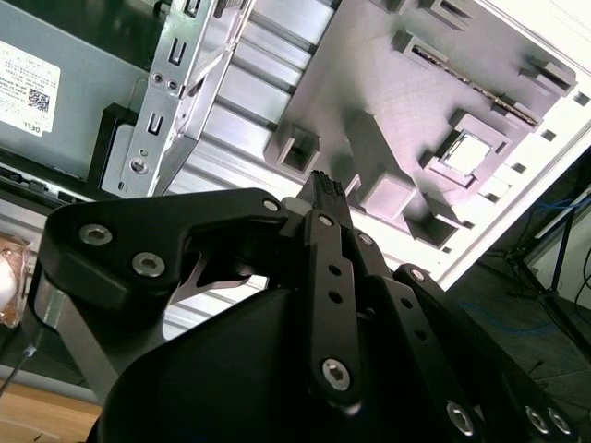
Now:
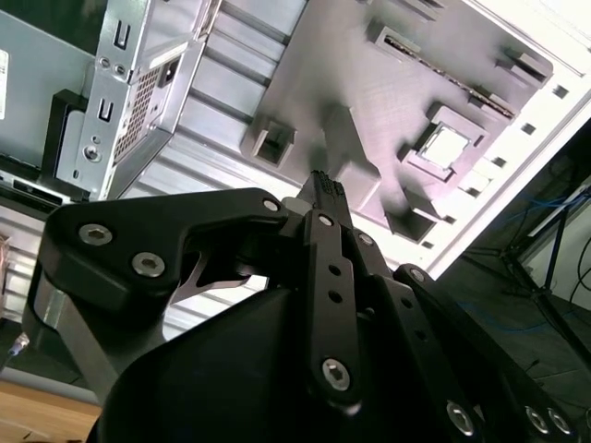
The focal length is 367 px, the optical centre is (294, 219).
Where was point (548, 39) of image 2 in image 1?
[573, 47]
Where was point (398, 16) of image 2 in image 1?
[425, 26]
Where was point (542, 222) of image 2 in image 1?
[549, 224]
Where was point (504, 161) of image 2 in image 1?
[524, 168]
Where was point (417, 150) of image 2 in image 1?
[440, 157]
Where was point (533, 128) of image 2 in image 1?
[553, 135]
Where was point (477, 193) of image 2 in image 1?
[497, 199]
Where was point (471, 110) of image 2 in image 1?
[494, 117]
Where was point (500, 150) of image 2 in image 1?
[520, 157]
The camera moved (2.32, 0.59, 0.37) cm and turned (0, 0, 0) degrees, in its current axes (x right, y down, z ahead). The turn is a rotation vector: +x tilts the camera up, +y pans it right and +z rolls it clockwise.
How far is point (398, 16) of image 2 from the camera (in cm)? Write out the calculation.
Match in image 1: (425, 26)
Lens distortion: small
Without the rotation = (425, 26) rotated by (0, 0, 0) degrees = (425, 26)
Shift in x = 425 - 398 = 27 px
Pixels from centre = 425 - 294 = 131 px
Depth = (focal length * move right - pixels from centre * move ahead) / shift = (367 * 2.32 - 131 * 0.37) / 27 = (851.44 - 48.47) / 27 = 802.97 / 27 = 29.7 cm
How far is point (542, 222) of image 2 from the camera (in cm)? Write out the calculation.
Match in image 1: (549, 224)
Lens distortion: small
Without the rotation = (549, 224) rotated by (0, 0, 0) degrees = (549, 224)
Shift in x = 549 - 542 = 7 px, too small to triangulate
Depth: about 113.1 cm
